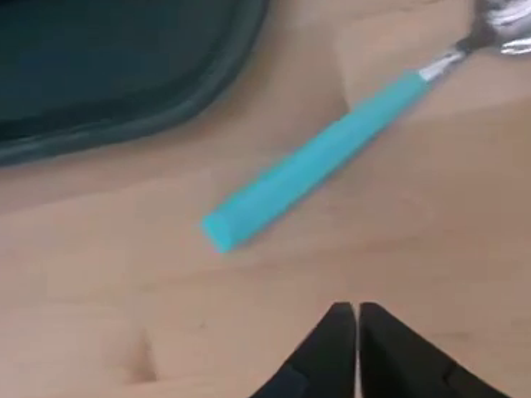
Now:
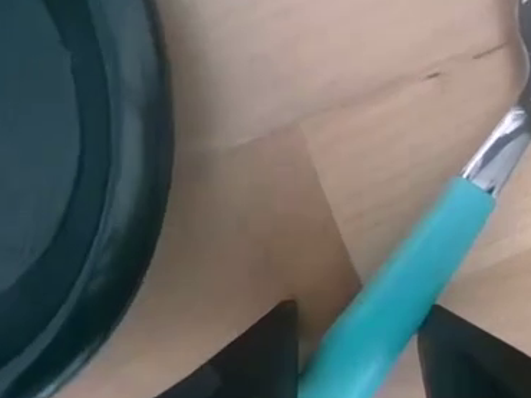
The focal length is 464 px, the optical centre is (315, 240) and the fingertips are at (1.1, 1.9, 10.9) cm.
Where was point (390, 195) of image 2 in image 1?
[375, 75]
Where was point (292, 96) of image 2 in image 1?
[332, 8]
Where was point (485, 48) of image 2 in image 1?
out of view
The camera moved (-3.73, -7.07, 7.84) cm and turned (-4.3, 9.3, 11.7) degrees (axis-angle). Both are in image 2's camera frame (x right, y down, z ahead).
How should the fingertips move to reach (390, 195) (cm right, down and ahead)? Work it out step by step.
In image 1: (375, 75)
Lens distortion: small
With the camera's turn undone = (375, 75) rotated by (4.3, -9.3, -11.7) degrees = (261, 34)
Parallax in y = 34 - 195 = -161 px
Pixels from centre = 34 - 240 = -206 px
Depth = (focal length * move down - pixels from centre * move ahead) / parallax = (464 * (-7.07) - (-206) * 7.84) / (-161) = (-3280.48 - (-1615.04)) / (-161) = -1665.44 / (-161) = 10.3 cm
Right of the camera = (x - centre x) * depth / focal length = (390 - 315) * 10.3 / 464 = 1.7 cm
Down from the camera = (y - centre y) * depth / focal length = (195 - 240) * 10.3 / 464 = -1.0 cm
Offset = (right, down, depth) - fingertips = (1.7, -1.0, 10.3) - (1.1, 1.9, 10.9) = (0.6, -2.9, -0.6) cm
Between the fingers? no
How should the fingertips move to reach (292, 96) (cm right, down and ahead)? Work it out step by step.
In image 1: (332, 8)
Lens distortion: small
With the camera's turn undone = (332, 8) rotated by (4.3, -9.3, -11.7) degrees = (202, -32)
Parallax in y = -32 - 96 = -128 px
Pixels from centre = -32 - 240 = -272 px
Depth = (focal length * move down - pixels from centre * move ahead) / parallax = (464 * (-7.07) - (-272) * 7.84) / (-128) = (-3280.48 - (-2132.48)) / (-128) = -1148 / (-128) = 9.0 cm
Right of the camera = (x - centre x) * depth / focal length = (292 - 315) * 9.0 / 464 = -0.4 cm
Down from the camera = (y - centre y) * depth / focal length = (96 - 240) * 9.0 / 464 = -2.8 cm
Offset = (right, down, depth) - fingertips = (-0.4, -2.8, 9.0) - (1.1, 1.9, 10.9) = (-1.5, -4.7, -1.9) cm
Between the fingers? no
